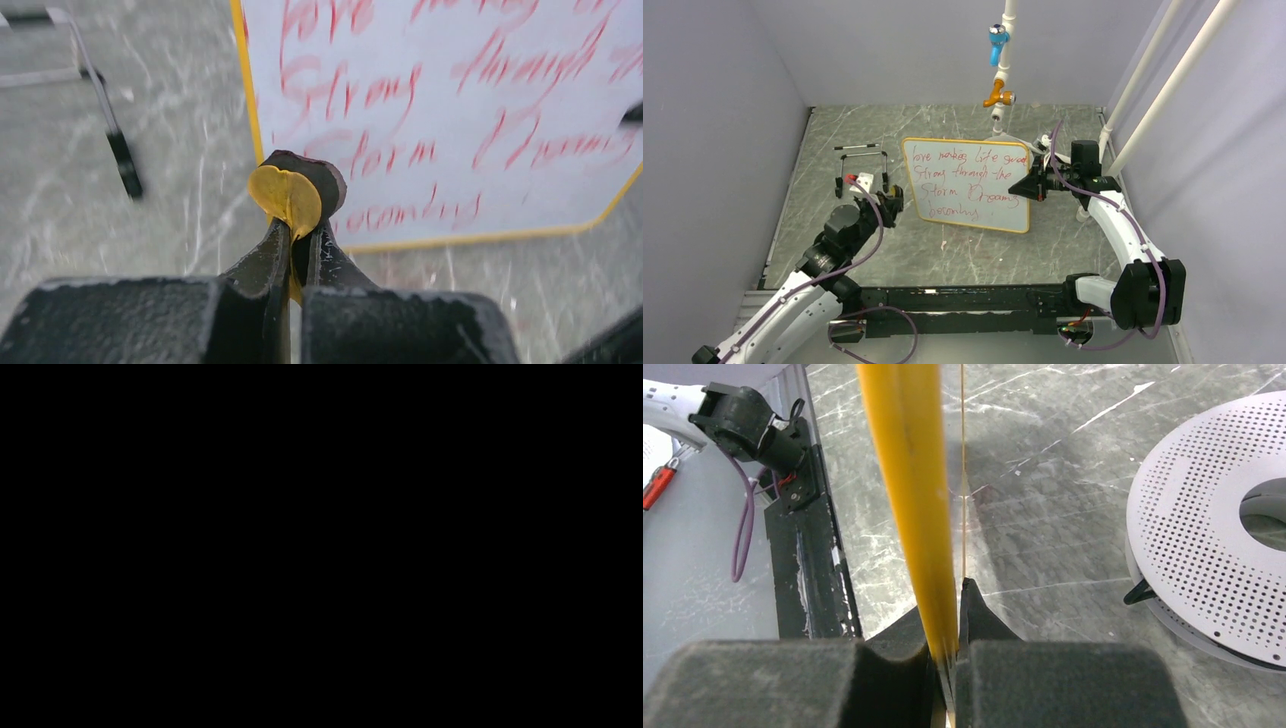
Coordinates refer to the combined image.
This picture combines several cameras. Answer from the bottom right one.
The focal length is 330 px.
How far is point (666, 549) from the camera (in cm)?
64.8
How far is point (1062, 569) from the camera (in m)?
0.33
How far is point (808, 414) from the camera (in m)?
0.61
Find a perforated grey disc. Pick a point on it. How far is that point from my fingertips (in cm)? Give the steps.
Where the fingertips would meet: at (957, 586), depth: about 14.9 cm
Perforated grey disc: at (1204, 538), depth: about 23.1 cm
Ahead = object depth - fingertip depth = 23.1 - 14.9 = 8.2 cm
Right of the fingertips: about 17.1 cm
Down from the fingertips: about -2.3 cm
Distance = sqrt(ahead^2 + right^2 + down^2) = sqrt(8.2^2 + 17.1^2 + (-2.3)^2) = 19.1 cm
